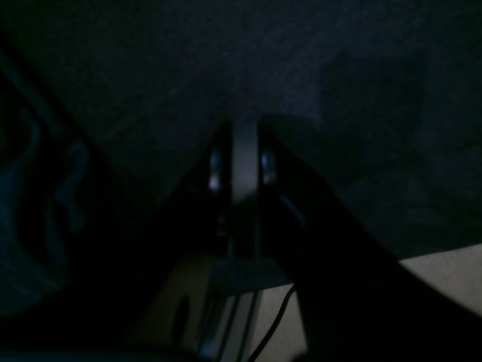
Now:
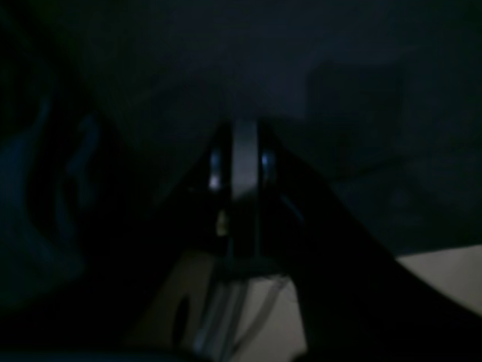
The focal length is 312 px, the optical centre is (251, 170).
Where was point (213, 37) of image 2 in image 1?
[170, 81]
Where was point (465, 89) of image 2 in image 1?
[414, 105]
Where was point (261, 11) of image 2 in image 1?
[208, 53]
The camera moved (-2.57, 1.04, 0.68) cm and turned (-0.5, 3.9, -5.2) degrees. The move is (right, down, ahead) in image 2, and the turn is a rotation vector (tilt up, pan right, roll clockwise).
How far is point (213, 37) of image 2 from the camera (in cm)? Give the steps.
Match in image 1: (170, 81)
Lens distortion: small
Without the rotation = (170, 81) rotated by (0.5, -3.9, 5.2) degrees = (155, 68)
Disparity in x = 155 − 213 = -58 px
Pixels from centre = 155 − 251 = -96 px
Depth = (focal length × move right − pixels from centre × move ahead) ÷ disparity = (312 × (-2.57) − (-96) × 0.68) ÷ (-58) = (-801.84 − (-65.28)) ÷ (-58) = -736.56 ÷ (-58) = 12.7 cm
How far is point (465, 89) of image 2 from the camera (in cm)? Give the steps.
Match in image 1: (414, 105)
Lens distortion: small
Without the rotation = (414, 105) rotated by (0.5, -3.9, 5.2) degrees = (393, 118)
Disparity in x = 393 − 465 = -72 px
Pixels from centre = 393 − 251 = 142 px
Depth = (focal length × move right − pixels from centre × move ahead) ÷ disparity = (312 × (-2.57) − 142 × 0.68) ÷ (-72) = (-801.84 − 96.56) ÷ (-72) = -898.4 ÷ (-72) = 12.5 cm
